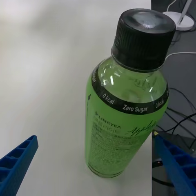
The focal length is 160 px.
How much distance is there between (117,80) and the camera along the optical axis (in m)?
0.099

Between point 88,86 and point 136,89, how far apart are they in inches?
1.42

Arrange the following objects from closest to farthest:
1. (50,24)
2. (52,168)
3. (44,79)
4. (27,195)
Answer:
(27,195) → (52,168) → (44,79) → (50,24)

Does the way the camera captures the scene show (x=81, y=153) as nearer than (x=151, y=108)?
No

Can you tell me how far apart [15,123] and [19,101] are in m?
0.048

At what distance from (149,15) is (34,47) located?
38.1 cm

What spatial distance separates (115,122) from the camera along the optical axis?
107 millimetres

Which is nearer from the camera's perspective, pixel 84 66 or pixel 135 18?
pixel 135 18

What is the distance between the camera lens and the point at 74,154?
24.3 cm

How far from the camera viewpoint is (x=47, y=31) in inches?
18.01

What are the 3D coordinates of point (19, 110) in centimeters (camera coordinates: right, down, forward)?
(-14.1, 2.1, 28.6)

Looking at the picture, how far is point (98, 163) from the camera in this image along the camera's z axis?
7.09 inches

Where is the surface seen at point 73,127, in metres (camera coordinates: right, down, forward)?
(-0.040, 0.050, 0.272)

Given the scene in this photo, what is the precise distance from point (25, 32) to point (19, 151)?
1.353ft

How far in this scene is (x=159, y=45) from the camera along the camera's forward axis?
7.9cm

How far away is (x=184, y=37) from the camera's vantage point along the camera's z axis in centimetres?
193.2

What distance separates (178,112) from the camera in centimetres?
122.2
